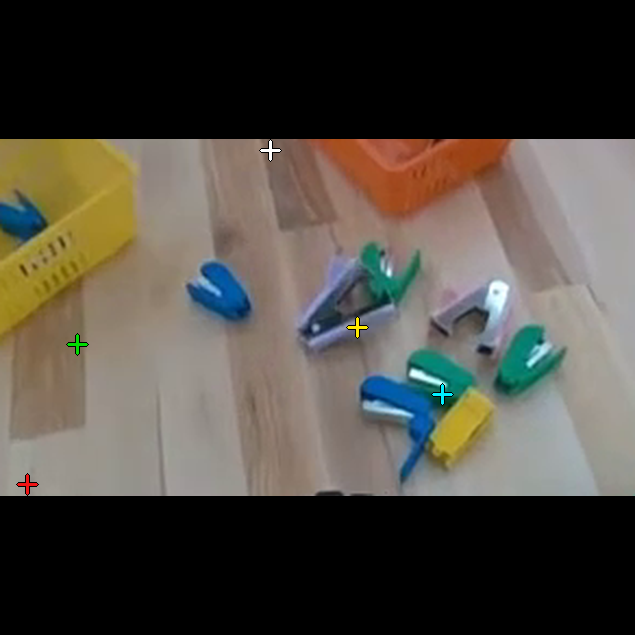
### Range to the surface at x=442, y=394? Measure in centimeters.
37.5 centimetres

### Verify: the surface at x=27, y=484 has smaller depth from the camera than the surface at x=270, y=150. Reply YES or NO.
YES

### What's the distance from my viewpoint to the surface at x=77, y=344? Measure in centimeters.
42.9 centimetres

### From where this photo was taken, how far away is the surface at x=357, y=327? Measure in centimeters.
40.4 centimetres

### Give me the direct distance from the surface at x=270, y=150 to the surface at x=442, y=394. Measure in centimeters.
23.0 centimetres

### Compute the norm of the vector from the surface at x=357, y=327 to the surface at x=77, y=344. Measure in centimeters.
17.3 centimetres

